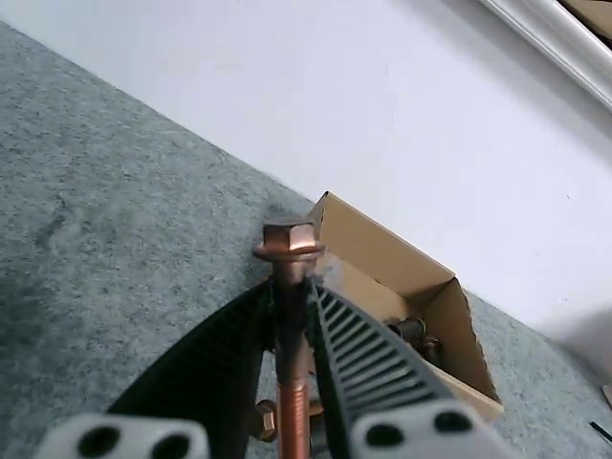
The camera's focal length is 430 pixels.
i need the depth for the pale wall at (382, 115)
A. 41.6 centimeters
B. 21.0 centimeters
A. 41.6 centimeters
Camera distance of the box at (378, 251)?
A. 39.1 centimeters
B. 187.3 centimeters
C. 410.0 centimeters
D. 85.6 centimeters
A. 39.1 centimeters
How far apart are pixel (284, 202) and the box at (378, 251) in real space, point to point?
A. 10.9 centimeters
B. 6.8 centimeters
A. 10.9 centimeters
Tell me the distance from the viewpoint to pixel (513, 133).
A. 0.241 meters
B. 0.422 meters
B. 0.422 meters
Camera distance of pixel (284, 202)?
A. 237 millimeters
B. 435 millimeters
B. 435 millimeters
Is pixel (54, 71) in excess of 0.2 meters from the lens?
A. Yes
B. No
A. Yes
